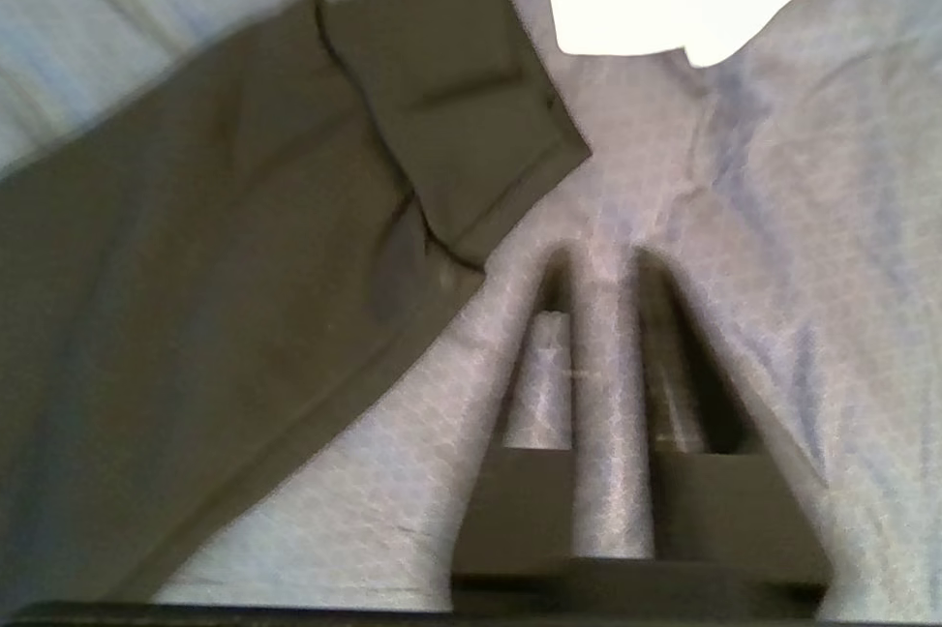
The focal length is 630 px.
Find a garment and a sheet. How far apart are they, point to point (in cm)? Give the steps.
Garment: at (200, 280), depth ≈ 24.0 cm
Sheet: at (889, 180), depth ≈ 25.3 cm
Offset in the image plane ≈ 27.7 cm
Depth offset = 25.3 − 24.0 = 1.3 cm
Distance = √(offset in the image plane² + depth offset²) = √(27.7² + 1.3²) = 27.7 cm
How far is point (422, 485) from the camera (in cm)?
24.6
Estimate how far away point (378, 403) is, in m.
0.237
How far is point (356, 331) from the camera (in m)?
0.232
